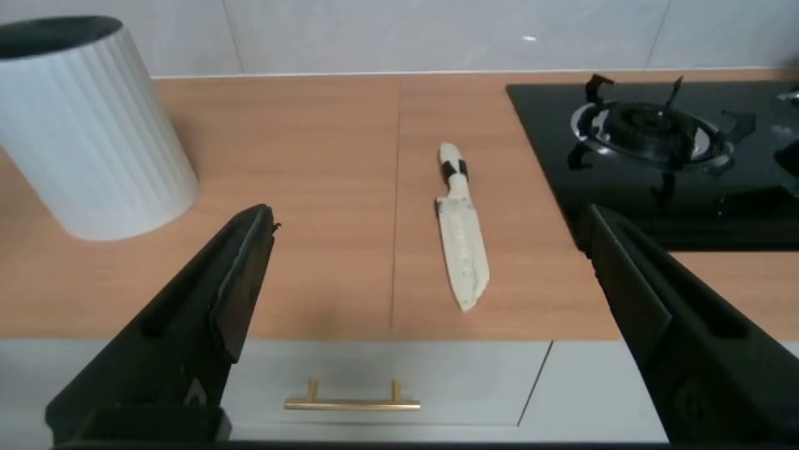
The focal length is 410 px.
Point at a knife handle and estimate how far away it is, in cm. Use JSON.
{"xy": [453, 164], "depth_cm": 51.8}
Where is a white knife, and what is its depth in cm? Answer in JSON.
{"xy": [462, 238], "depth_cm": 43.1}
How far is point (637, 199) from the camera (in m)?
0.486
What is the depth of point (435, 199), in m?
0.484
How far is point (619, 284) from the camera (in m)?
0.100
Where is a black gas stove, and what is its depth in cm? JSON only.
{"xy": [676, 151], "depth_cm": 54.4}
